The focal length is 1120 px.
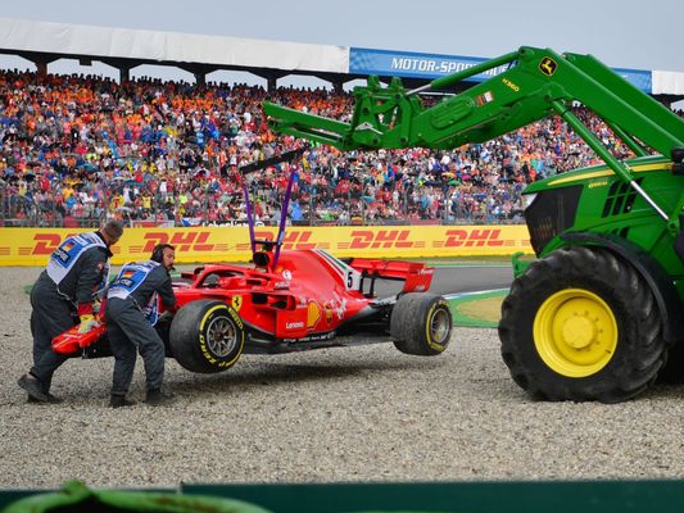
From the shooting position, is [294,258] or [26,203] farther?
[26,203]

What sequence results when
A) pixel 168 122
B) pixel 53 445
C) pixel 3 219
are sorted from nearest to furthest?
pixel 53 445, pixel 3 219, pixel 168 122

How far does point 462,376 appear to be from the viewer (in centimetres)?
1038

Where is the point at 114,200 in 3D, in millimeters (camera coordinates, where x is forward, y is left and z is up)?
(29021, 5826, 1433)

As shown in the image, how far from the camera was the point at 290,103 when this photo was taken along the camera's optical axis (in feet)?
146

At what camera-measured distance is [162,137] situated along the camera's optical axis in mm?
37662

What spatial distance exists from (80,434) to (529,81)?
15.0ft

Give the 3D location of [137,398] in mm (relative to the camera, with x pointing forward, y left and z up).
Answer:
(9480, 1711, -1190)

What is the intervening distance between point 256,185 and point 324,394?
2332 cm

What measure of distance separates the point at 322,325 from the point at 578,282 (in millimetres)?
2891

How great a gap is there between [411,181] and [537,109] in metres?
24.8

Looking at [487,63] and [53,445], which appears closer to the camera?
[53,445]

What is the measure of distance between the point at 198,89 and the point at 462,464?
121 feet

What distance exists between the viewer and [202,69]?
4353 cm

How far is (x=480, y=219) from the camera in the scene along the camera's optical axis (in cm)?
3332

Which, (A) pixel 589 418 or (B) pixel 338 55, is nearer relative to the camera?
(A) pixel 589 418

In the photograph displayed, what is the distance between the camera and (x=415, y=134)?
9862mm

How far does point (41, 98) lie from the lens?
3780cm

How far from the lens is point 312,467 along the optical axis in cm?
651

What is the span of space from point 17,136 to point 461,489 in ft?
112

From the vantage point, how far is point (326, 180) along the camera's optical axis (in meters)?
32.1

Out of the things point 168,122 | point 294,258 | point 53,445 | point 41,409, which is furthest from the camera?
point 168,122

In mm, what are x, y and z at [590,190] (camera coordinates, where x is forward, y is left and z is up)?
(9127, -2037, 541)
